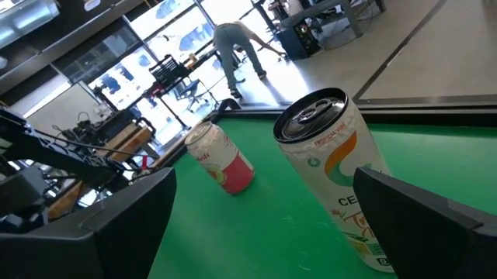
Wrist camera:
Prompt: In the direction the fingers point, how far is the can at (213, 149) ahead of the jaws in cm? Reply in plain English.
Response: About 26.8 centimeters along the axis.

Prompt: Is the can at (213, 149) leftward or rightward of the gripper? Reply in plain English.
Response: I'm going with left.

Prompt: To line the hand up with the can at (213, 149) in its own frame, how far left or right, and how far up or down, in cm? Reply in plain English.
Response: Move the gripper 6.5 centimeters left and 9.7 centimeters down.

